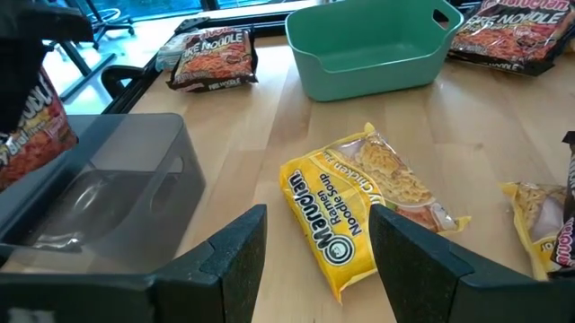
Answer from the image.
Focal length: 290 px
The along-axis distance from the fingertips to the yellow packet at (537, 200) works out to 10.1 cm.
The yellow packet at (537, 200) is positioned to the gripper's right.
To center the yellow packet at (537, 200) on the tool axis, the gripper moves 17.8 cm right and 4.5 cm down.
